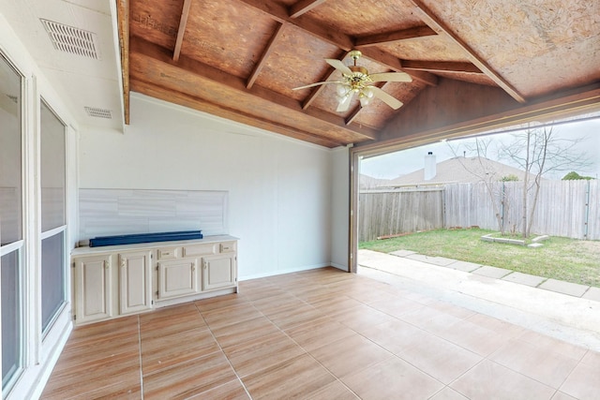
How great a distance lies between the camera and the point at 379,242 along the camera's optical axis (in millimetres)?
6926

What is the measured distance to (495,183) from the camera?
5.13m

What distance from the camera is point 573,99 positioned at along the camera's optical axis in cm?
237

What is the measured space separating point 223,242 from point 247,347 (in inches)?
60.0

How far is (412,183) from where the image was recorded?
746cm

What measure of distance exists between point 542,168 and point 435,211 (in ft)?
8.79

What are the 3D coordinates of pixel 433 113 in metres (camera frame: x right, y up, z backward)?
(1.76, 1.13, -3.44)

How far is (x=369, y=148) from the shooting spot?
4.45 meters

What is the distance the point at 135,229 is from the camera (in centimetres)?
352

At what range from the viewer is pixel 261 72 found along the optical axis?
3080mm

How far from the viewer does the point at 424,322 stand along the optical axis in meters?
2.87

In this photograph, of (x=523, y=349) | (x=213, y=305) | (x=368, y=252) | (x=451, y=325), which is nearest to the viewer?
(x=523, y=349)

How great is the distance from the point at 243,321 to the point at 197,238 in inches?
54.8

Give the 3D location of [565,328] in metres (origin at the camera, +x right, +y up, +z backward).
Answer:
(2.76, -1.34, -2.72)

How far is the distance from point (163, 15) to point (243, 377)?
3.10m

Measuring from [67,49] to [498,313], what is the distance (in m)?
4.67

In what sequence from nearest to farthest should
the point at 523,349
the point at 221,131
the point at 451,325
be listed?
the point at 523,349
the point at 451,325
the point at 221,131

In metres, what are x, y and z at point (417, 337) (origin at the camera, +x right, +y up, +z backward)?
(1.15, -1.35, -2.56)

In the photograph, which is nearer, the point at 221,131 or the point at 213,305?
the point at 213,305

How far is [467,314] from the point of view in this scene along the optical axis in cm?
306

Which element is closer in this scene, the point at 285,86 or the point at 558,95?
the point at 558,95

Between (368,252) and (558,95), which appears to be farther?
(368,252)

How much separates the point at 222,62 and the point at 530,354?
411cm
